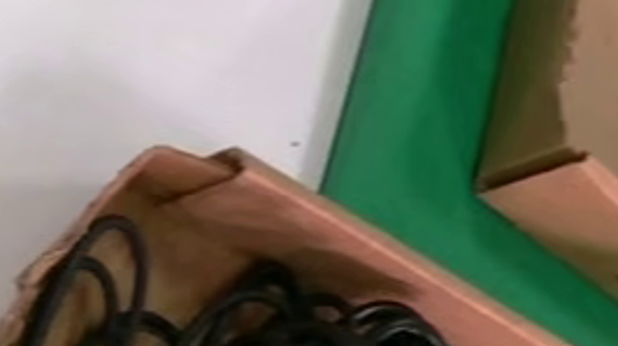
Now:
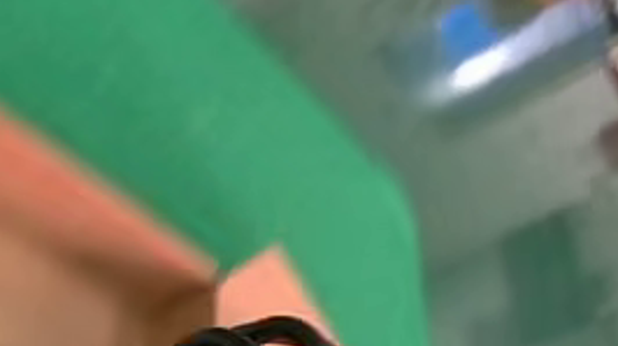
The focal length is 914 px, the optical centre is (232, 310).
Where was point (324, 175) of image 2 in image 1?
out of view
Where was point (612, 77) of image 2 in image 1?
out of view
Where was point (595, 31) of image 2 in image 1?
out of view
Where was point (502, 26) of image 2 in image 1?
out of view
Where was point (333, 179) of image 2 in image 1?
out of view
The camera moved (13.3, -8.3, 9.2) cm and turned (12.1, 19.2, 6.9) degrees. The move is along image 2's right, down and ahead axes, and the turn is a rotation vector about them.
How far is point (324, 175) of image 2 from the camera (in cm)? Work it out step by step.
In image 1: out of view, so can't triangulate
Estimated depth ≈ 80.4 cm
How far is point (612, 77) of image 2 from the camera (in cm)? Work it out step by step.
In image 1: out of view, so can't triangulate
Estimated depth ≈ 680.8 cm
